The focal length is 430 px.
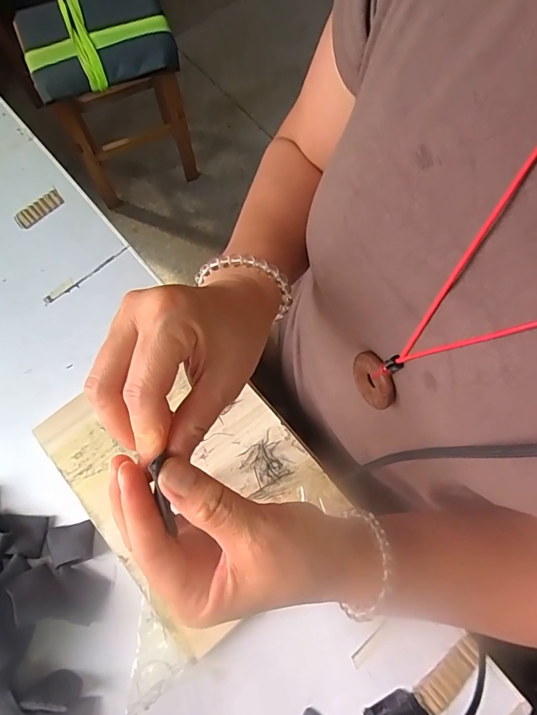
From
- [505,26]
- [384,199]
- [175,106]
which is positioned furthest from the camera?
[175,106]

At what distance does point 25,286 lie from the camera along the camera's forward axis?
1.493 ft

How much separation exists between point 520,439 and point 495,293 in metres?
0.067

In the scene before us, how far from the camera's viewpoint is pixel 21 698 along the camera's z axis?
0.326 meters

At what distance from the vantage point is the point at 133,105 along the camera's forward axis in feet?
4.346

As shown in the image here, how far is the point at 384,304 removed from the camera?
238 mm

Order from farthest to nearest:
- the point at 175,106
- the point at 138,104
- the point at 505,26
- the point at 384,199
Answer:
the point at 138,104 > the point at 175,106 > the point at 384,199 > the point at 505,26

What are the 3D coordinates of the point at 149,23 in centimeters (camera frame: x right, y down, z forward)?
(-25.8, -71.9, 91.4)

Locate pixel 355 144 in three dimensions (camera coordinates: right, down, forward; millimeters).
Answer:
(47, -115, 233)

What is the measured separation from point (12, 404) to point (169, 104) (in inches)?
39.40

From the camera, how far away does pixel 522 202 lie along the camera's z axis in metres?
0.184

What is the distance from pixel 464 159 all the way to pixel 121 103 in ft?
4.555

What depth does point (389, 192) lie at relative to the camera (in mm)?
220

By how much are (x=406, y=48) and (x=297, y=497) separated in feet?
1.064

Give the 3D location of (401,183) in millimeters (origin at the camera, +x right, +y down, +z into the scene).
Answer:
(65, -86, 215)

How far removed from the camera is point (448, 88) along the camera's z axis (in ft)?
0.627

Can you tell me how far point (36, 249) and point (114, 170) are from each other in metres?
0.993

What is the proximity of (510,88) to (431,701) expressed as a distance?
0.436 meters

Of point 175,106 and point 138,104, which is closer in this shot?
point 175,106

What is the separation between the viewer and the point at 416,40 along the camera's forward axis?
19.9cm

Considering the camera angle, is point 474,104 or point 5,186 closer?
point 474,104

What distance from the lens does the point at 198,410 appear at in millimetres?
209

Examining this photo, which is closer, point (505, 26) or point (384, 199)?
point (505, 26)
